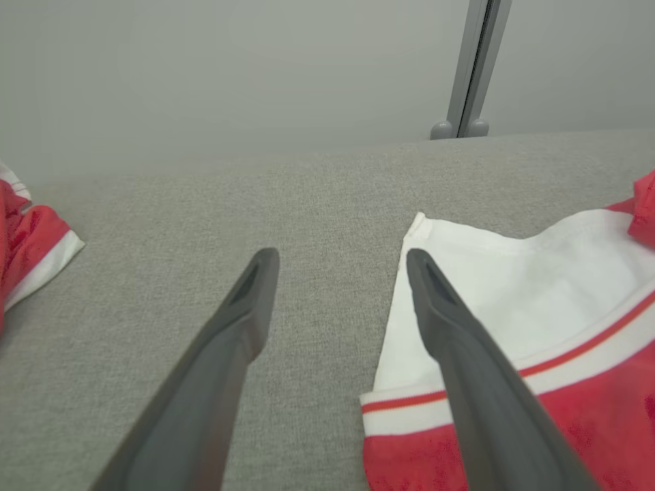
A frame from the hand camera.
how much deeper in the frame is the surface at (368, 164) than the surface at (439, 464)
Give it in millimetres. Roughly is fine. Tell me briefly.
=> 182 mm farther.
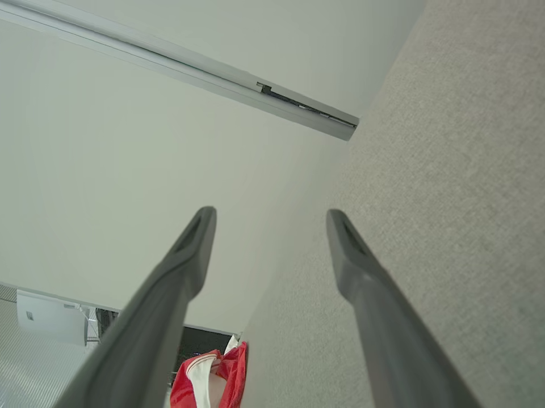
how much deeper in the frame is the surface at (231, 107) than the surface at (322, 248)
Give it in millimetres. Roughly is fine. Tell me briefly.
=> 299 mm farther.
